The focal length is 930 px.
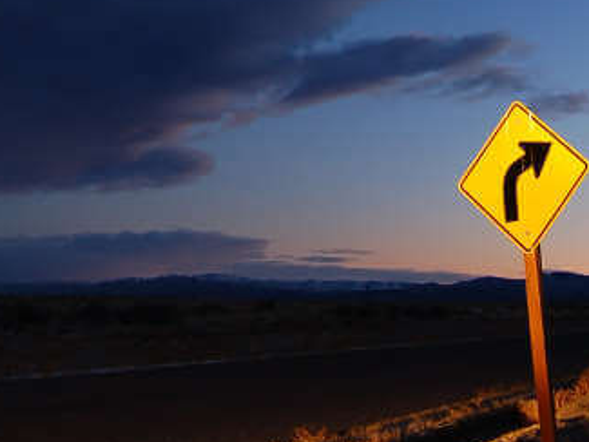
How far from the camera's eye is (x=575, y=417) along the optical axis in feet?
37.2

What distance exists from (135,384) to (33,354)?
9.00 meters

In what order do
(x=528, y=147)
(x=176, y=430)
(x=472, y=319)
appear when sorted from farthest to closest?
1. (x=472, y=319)
2. (x=176, y=430)
3. (x=528, y=147)

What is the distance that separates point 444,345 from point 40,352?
42.9 feet

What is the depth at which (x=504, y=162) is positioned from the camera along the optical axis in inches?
314

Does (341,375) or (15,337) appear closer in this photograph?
(341,375)

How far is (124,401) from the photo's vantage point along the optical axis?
15853mm

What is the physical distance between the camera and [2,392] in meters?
17.3

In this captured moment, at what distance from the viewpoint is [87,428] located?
12.8 m

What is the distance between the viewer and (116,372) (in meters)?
21.3

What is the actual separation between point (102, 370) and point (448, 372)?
8.01 meters

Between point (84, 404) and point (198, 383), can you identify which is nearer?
point (84, 404)

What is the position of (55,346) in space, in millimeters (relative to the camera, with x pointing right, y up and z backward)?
(-7412, -3919, -29177)

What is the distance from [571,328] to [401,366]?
23036mm

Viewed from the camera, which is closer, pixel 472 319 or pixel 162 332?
pixel 162 332

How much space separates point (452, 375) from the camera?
20233mm

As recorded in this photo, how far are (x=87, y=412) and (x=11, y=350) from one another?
45.8 feet

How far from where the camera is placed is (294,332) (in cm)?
3845

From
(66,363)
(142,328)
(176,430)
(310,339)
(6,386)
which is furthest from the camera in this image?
(142,328)

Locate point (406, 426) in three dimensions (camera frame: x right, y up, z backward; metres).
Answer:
(1.42, -2.60, -11.59)

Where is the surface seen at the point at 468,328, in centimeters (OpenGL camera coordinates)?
(841, -522, -4433)

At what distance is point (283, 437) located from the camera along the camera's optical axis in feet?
38.6

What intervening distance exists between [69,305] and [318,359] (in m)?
41.2
